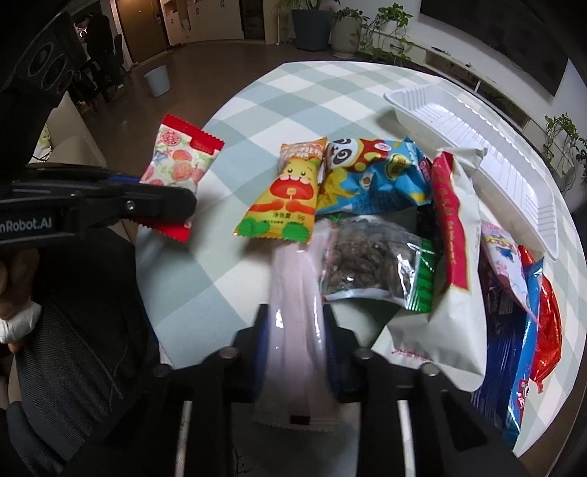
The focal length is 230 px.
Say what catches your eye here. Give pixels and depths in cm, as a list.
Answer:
- pale bin (157, 81): 110.0 cm

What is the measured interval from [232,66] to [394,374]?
2.38 metres

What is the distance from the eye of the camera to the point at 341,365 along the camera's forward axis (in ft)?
0.24

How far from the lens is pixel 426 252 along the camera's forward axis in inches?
3.85

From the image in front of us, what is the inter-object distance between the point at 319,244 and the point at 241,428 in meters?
0.12

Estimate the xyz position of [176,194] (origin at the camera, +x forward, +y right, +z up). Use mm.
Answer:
(112, -67, 33)

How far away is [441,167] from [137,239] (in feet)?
0.73

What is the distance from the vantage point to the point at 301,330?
98 mm

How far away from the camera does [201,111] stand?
3.700 ft

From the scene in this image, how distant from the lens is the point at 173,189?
0.362ft

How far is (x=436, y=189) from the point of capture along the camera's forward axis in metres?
0.11

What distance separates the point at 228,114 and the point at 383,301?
0.840 feet

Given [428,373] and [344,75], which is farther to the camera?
[344,75]

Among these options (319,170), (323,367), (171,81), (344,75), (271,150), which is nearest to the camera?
(323,367)

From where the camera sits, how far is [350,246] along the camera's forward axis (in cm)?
11.7

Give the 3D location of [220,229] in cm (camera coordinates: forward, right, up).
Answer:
(15.1, -5.2, 1.7)

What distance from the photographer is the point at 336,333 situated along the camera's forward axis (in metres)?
0.09

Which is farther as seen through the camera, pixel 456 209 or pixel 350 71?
pixel 350 71
